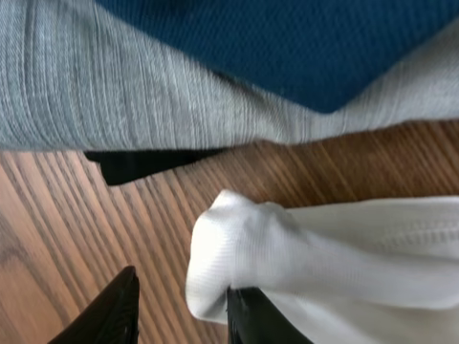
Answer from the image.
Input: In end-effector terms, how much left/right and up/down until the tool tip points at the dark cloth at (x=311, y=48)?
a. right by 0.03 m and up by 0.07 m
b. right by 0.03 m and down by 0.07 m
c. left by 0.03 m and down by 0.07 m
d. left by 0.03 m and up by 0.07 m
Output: a
